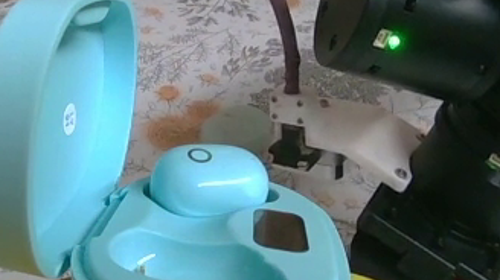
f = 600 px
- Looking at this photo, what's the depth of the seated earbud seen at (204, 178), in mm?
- The camera sees the seated earbud seen at (204, 178) at a depth of 99 mm.
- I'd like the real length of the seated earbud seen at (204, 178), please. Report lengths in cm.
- The length of the seated earbud seen at (204, 178) is about 2.1 cm.
